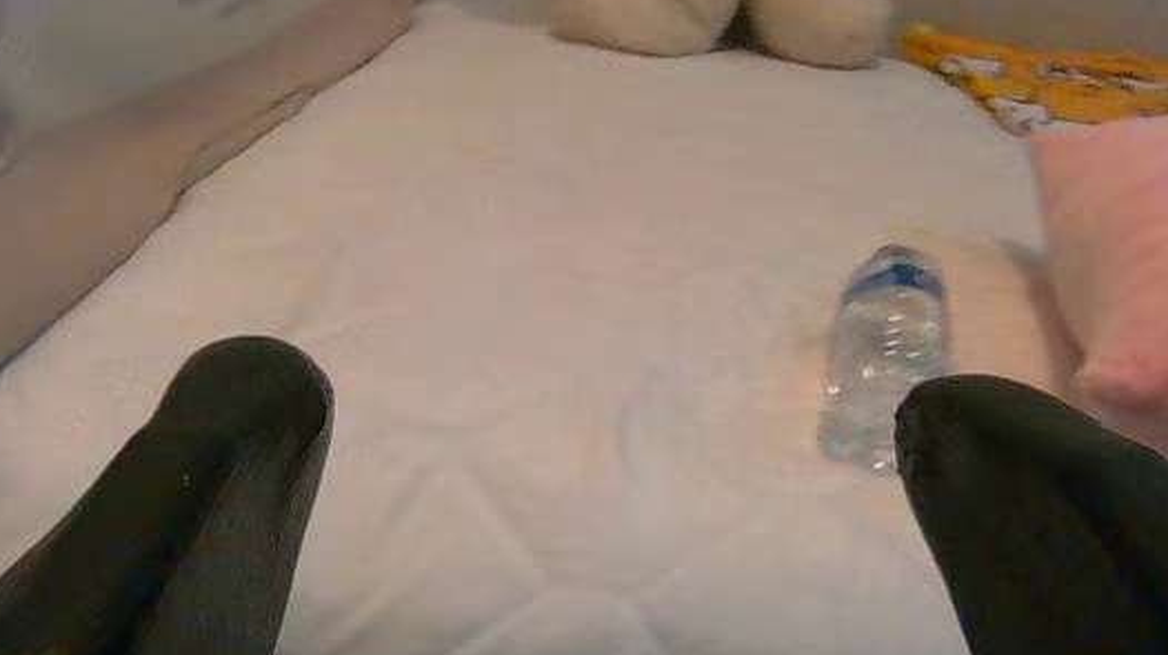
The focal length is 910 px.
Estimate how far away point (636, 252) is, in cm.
66.5
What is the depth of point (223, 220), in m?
0.651
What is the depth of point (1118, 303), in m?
0.433
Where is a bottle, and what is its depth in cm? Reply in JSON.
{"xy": [884, 351], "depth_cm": 50.6}
